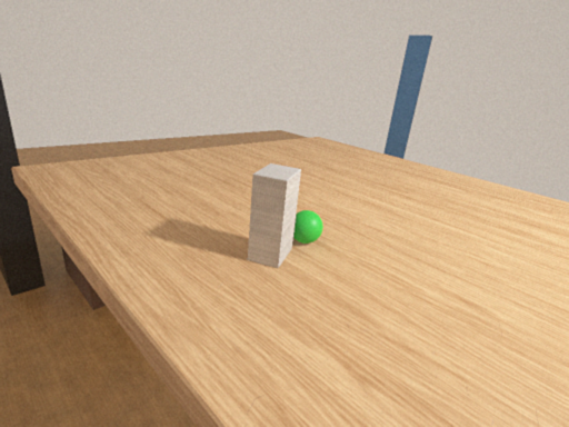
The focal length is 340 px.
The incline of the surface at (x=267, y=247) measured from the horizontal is 90°.
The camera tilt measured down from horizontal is 23°.
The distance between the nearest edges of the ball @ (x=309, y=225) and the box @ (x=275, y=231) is 8 mm.
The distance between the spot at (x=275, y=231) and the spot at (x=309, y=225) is 62 mm.
